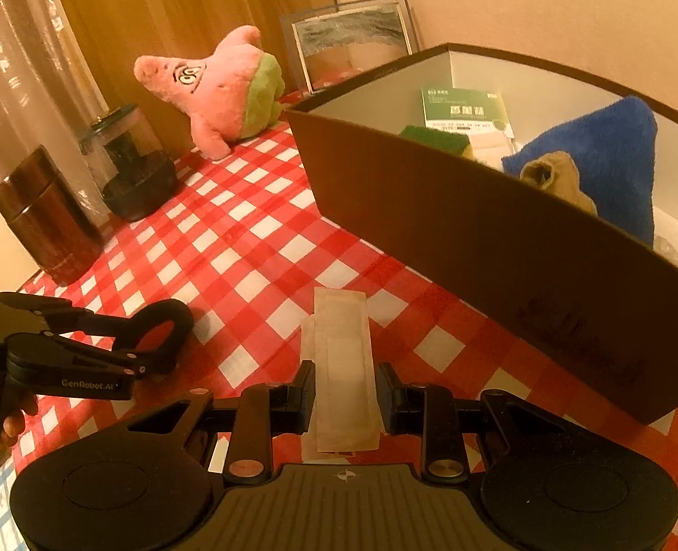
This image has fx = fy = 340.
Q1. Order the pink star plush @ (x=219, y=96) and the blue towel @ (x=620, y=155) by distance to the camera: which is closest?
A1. The blue towel.

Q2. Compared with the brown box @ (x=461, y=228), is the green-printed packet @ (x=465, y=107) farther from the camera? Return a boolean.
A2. True

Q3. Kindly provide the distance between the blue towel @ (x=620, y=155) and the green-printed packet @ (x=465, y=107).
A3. 18.5 centimeters.

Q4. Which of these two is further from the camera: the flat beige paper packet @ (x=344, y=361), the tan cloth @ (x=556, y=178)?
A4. The tan cloth.

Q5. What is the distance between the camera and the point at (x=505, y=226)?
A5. 15.9 centimeters.

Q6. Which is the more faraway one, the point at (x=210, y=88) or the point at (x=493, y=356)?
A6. The point at (x=210, y=88).

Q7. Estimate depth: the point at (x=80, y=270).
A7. 38.7 centimeters.

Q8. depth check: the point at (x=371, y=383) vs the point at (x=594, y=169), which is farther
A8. The point at (x=594, y=169).

